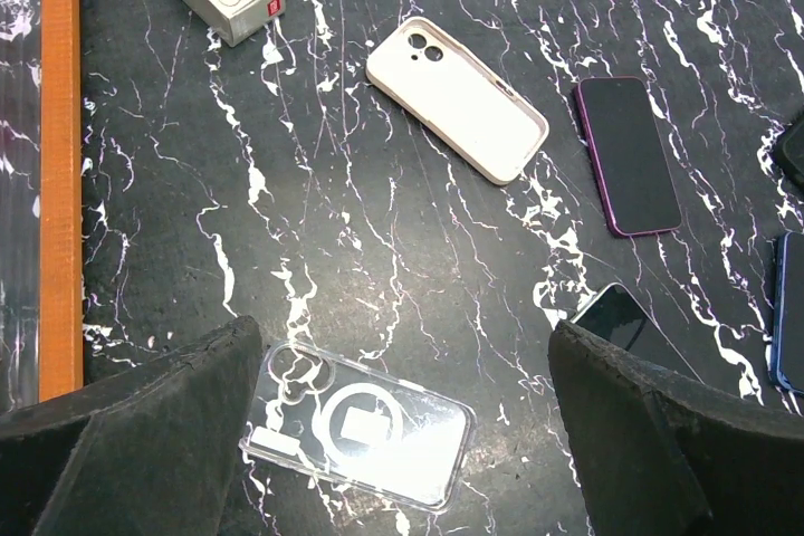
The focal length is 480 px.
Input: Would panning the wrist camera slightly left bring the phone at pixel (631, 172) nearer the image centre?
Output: No.
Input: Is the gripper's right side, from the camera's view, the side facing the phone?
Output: Yes.
